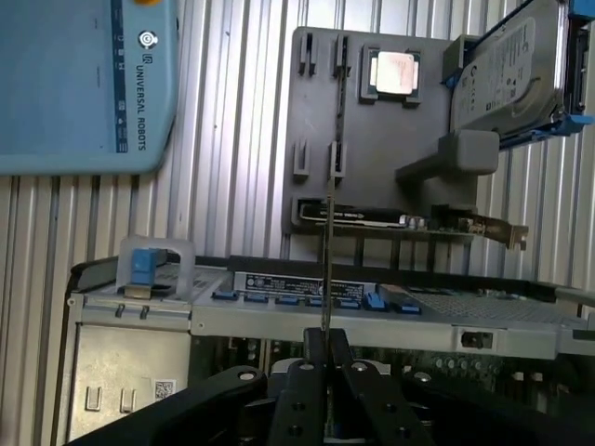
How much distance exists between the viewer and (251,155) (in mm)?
384

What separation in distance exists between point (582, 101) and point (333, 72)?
22.1 centimetres

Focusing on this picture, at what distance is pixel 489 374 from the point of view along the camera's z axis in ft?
1.240

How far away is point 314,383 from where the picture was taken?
0.098 metres

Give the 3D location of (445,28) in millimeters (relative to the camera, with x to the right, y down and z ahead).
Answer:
(163, -218, 397)

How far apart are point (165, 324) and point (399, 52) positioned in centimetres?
35.0

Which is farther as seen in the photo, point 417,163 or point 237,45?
point 237,45

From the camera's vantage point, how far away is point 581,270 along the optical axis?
408 millimetres

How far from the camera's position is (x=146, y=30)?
339mm

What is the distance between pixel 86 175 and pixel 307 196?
0.217 metres

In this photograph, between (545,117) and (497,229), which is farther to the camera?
(497,229)

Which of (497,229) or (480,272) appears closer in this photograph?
(497,229)

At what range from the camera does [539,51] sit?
26.0 cm

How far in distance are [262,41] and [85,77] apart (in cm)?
17.8

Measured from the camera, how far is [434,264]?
397 millimetres

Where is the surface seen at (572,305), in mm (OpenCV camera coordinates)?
(250, 71, 329)

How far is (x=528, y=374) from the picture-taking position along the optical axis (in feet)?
1.221
